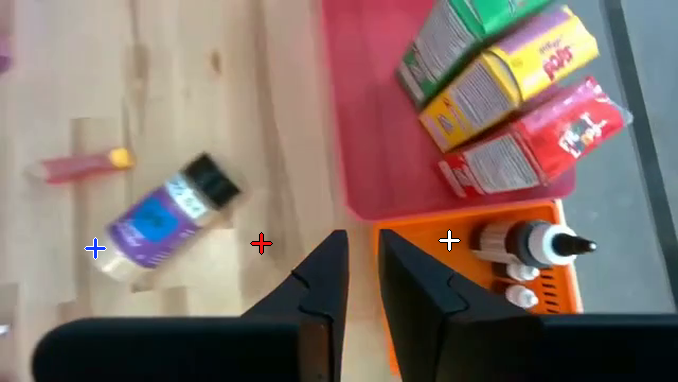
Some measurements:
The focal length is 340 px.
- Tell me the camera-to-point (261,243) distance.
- Its depth is about 30.2cm.
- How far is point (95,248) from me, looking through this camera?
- About 24.7cm from the camera.
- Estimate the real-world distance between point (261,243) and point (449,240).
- Around 17.2cm, point to point.
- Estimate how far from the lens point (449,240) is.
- It's 31.7cm away.
